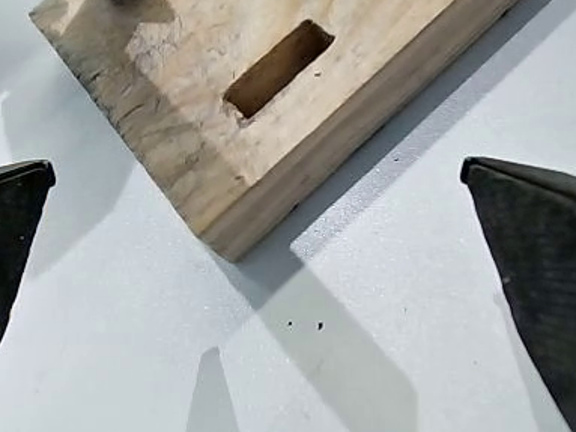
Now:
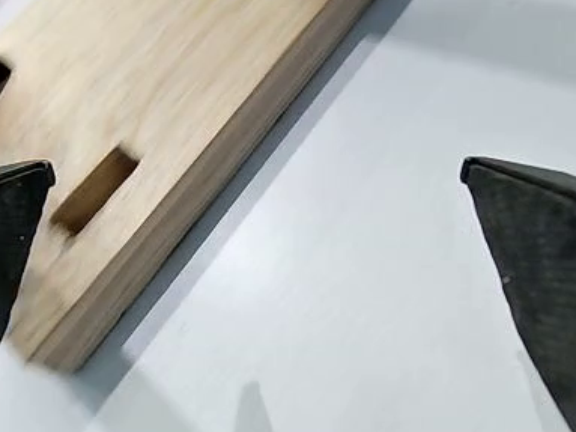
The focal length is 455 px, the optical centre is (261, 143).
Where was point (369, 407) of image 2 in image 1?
out of view
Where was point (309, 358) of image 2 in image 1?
hidden
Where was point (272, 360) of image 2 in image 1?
hidden
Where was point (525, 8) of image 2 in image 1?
out of view
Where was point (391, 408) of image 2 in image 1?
out of view
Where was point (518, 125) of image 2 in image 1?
out of view
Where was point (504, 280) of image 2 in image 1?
on the gripper
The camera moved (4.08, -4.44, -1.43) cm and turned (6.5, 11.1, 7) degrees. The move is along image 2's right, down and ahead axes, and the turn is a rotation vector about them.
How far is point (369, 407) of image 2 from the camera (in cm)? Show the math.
Same point in image 1: out of view, so can't triangulate
Depth by eye ≈ 13.2 cm
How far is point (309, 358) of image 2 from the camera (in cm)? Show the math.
Same point in image 1: hidden, so can't triangulate
Depth by eye ≈ 14.1 cm
